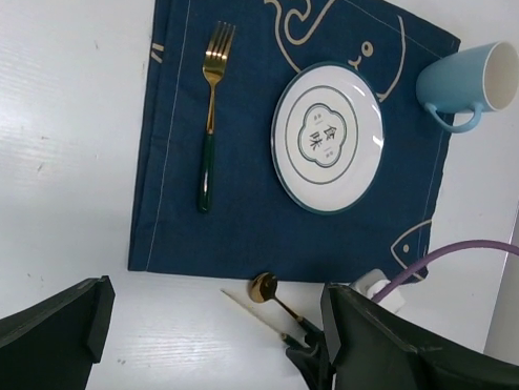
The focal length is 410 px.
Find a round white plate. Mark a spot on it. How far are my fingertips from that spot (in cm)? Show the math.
Where the fingertips would meet: pixel (214, 290), depth ≈ 14.9 cm
Round white plate: pixel (328, 122), depth ≈ 50.8 cm
Forward = object depth - fingertip depth = 50.8 - 14.9 = 35.9 cm
Right of the fingertips ≈ 12.6 cm
Down from the fingertips ≈ -16.7 cm
Straight-line distance = sqrt(forward^2 + right^2 + down^2) = sqrt(35.9^2 + 12.6^2 + (-16.7)^2) = 41.6 cm
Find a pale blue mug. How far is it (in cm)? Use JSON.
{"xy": [477, 80], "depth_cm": 49.1}
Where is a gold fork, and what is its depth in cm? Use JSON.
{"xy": [215, 59], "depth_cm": 42.4}
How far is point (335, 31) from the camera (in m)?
0.49
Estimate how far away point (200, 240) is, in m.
0.45
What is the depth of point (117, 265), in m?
0.41
